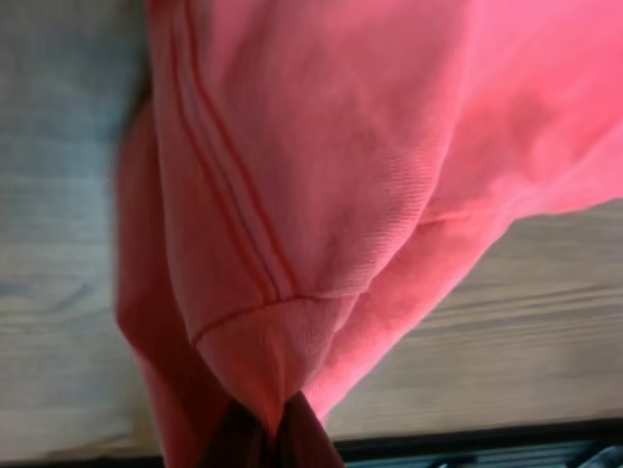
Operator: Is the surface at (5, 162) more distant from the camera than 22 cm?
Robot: nope
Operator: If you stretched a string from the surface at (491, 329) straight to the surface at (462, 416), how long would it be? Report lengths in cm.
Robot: 13.3 cm
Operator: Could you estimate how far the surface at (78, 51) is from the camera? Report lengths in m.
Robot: 0.151 m
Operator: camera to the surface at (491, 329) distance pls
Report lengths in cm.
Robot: 32.8 cm
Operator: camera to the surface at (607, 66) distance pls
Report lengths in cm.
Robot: 20.5 cm
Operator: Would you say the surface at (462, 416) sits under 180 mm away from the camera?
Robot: nope
